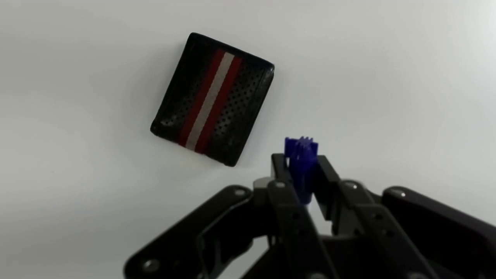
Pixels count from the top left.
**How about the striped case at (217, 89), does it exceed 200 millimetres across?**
no

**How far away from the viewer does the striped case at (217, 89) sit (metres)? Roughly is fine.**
0.26 metres

